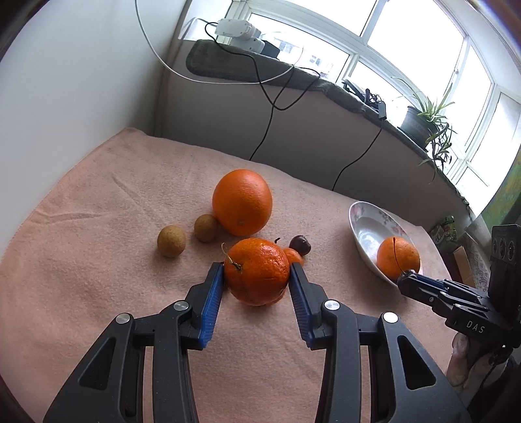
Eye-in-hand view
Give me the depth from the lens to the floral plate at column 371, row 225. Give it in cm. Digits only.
31.6
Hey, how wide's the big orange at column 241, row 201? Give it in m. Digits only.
0.062
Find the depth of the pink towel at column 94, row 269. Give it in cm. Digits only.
12.5
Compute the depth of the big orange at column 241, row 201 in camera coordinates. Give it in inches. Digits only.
7.3
